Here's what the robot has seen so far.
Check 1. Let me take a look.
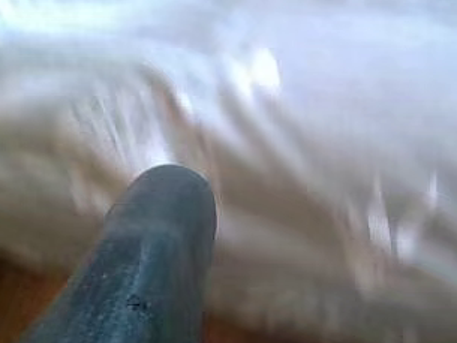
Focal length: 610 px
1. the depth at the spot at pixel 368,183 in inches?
11.0 inches.
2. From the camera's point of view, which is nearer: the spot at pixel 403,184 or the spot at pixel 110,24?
The spot at pixel 403,184.
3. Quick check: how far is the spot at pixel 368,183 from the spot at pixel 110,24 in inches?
6.1 inches.
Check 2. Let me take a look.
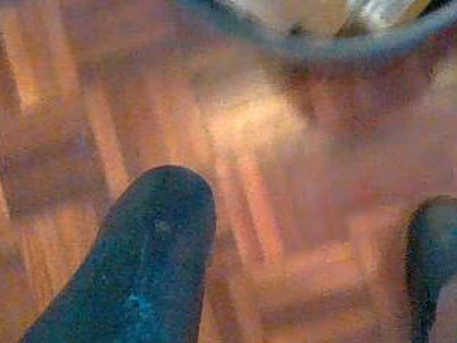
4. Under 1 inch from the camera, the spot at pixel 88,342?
Nope.
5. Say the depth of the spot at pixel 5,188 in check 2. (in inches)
27.7 inches.
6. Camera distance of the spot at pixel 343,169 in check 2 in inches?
25.1 inches.
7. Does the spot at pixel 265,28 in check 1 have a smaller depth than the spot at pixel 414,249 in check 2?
Yep.
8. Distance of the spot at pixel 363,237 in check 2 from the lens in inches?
24.8 inches.
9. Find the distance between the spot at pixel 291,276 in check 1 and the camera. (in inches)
12.5 inches.
